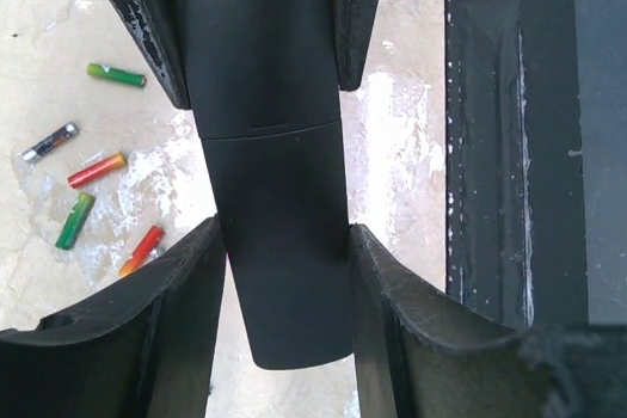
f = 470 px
Input: What's the camera's distance to the orange-red battery at (117, 160)? No need to be exact.
Output: 35cm
Input: How far should the hand move laterally to line up with the orange-red battery at (117, 160)? No need to be exact.
Output: 14cm to the left
